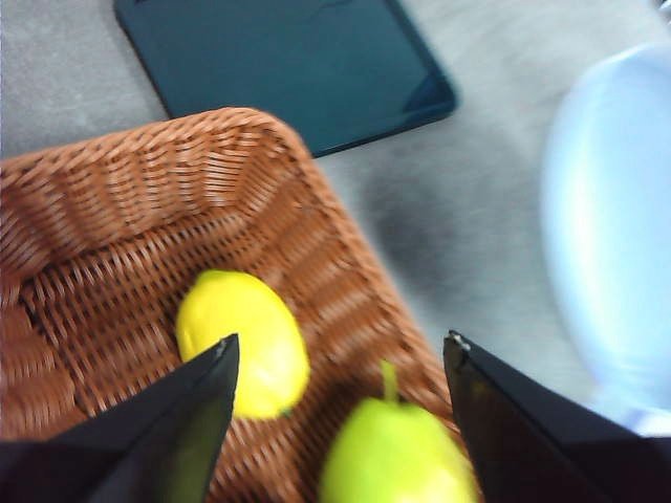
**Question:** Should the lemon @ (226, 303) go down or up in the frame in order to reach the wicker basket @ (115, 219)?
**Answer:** Up

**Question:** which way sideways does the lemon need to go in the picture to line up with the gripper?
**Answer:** Right

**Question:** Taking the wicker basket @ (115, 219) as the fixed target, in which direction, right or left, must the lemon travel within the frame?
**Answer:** Left

